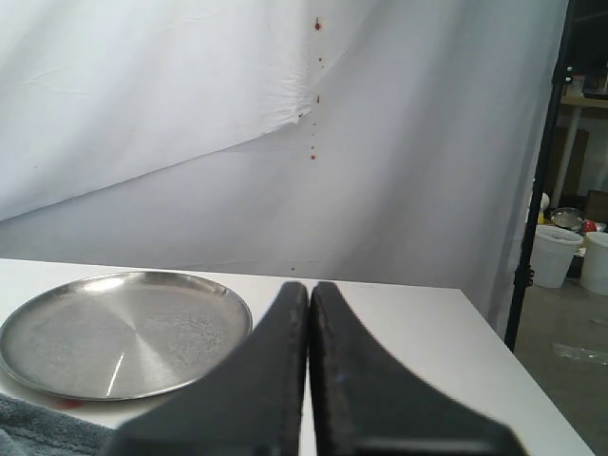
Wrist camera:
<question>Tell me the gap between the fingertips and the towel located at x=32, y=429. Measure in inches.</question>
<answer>14.0</answer>
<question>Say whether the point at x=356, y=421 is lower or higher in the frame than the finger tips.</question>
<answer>lower</answer>
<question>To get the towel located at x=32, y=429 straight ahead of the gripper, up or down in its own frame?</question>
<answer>down</answer>
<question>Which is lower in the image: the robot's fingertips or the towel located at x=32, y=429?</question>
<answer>the towel located at x=32, y=429</answer>
